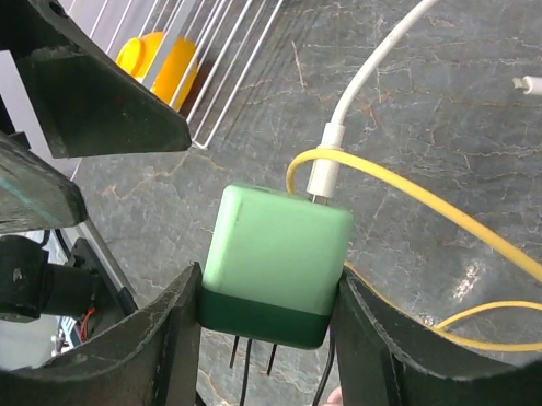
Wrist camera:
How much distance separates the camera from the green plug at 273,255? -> The depth is 0.125m.
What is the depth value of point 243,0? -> Maybe 0.523m.
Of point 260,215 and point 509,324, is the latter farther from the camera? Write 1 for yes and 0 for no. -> 1
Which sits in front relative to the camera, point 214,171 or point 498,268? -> Looks like point 498,268.
